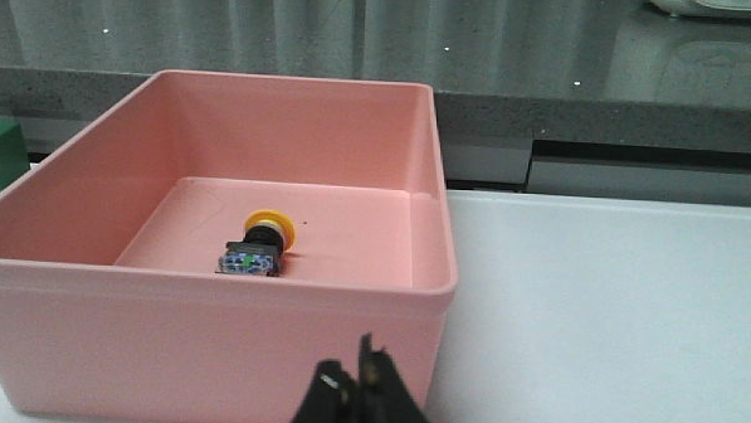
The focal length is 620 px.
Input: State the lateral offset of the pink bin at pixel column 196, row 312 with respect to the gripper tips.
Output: 71 millimeters to the left, more or less.
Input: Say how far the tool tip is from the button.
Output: Looks like 324 millimeters.
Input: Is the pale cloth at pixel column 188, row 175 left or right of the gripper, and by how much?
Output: The camera can't see the pale cloth from here.
